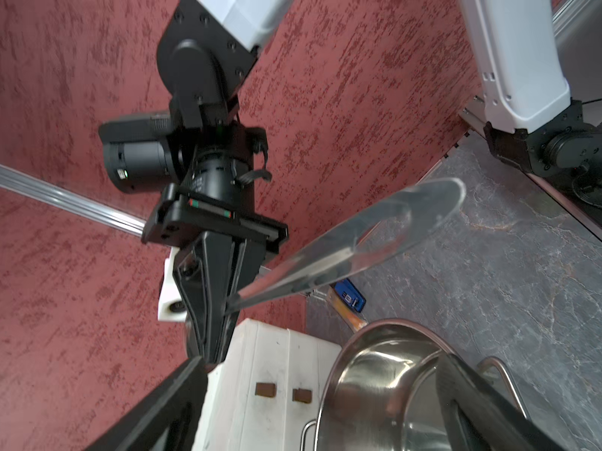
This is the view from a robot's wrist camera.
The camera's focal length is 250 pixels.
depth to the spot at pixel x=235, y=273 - 190mm
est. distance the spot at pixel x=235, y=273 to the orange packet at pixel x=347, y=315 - 524mm
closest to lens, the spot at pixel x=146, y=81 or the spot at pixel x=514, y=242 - the spot at pixel x=514, y=242
